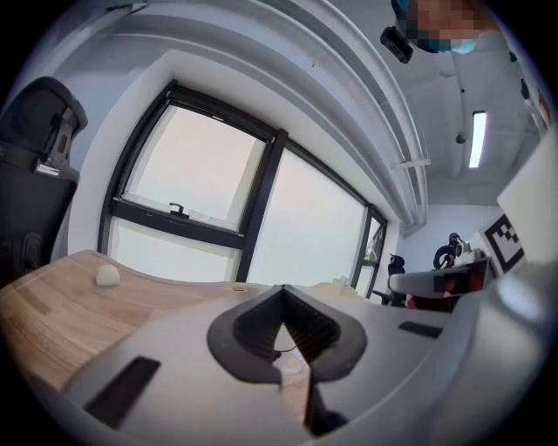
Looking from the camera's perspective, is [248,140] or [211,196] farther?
[248,140]

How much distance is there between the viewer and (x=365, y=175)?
3.665 feet

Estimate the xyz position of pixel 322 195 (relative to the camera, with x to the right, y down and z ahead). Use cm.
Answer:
(41.7, -25.7, 124.9)

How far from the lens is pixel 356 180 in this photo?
1276 mm

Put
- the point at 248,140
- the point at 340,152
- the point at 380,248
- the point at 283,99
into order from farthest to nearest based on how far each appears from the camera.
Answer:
the point at 380,248, the point at 340,152, the point at 248,140, the point at 283,99

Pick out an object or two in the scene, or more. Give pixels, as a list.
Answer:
- cup [288,365]

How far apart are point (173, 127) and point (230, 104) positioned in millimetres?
408

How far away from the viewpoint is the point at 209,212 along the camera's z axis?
2.478 ft

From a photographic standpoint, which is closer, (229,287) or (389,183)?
(229,287)

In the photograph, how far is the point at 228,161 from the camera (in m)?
0.79

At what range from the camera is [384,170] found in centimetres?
120.6

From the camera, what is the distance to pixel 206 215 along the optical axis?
0.74 meters

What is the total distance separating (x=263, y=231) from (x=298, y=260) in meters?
0.44

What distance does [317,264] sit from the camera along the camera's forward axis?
1267mm

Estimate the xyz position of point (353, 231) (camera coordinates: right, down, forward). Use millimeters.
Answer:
(963, 127, 1586)

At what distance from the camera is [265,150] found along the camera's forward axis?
867 millimetres

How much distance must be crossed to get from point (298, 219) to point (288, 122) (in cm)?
76.1

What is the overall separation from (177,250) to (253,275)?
0.54 metres
